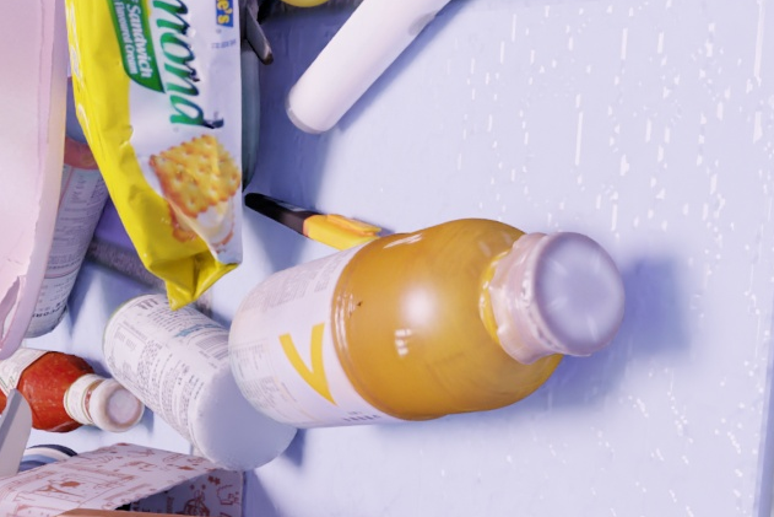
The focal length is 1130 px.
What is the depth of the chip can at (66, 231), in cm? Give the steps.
Edge pixels: (71, 97), (27, 337)
Physical span across the view ~ 17.5 cm
Span in the image = sqrt((71 - 27)**2 + (337 - 97)**2) = 244 px
Distance from the camera = focal length * physical span / span in the image = 1130 * 17.5 / 244 = 81.0 cm
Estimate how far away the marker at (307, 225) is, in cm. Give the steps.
Edge pixels: (244, 195), (386, 234)
Physical span across the view ~ 6.8 cm
Span in the image = sqrt((386 - 244)**2 + (234 - 195)**2) = 147 px
Distance from the camera = focal length * physical span / span in the image = 1130 * 6.8 / 147 = 52.3 cm
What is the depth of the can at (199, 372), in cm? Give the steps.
Edge pixels: (120, 307), (279, 456)
Physical span across the view ~ 11.5 cm
Span in the image = sqrt((279 - 120)**2 + (456 - 307)**2) = 218 px
Distance from the camera = focal length * physical span / span in the image = 1130 * 11.5 / 218 = 59.6 cm
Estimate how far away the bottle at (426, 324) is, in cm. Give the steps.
Edge pixels: (227, 352), (623, 289)
Physical span across the view ~ 14.6 cm
Span in the image = sqrt((623 - 227)**2 + (352 - 289)**2) = 401 px
Distance from the camera = focal length * physical span / span in the image = 1130 * 14.6 / 401 = 41.1 cm
